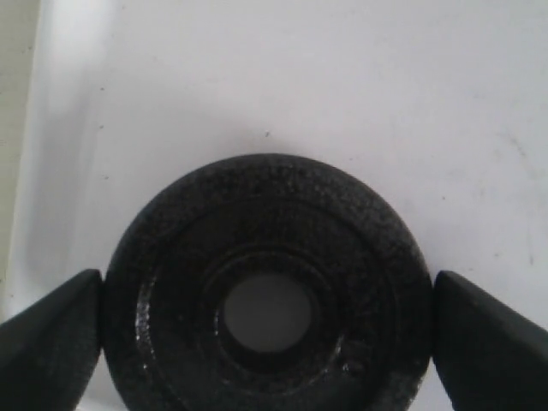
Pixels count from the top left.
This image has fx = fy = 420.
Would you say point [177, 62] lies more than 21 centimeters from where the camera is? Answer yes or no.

no

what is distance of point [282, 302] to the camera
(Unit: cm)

9.8 centimeters

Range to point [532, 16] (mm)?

119 millimeters

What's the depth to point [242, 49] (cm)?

13.5 centimeters

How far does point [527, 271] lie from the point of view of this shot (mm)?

124 millimeters

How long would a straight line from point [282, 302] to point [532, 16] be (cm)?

10.4 centimeters

